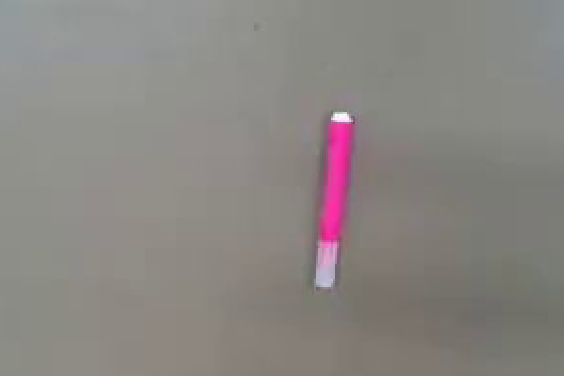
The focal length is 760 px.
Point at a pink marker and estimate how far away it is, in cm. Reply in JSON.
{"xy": [340, 123], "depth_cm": 55.1}
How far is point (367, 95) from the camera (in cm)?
55.5
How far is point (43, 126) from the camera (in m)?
0.568
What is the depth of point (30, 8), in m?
0.546
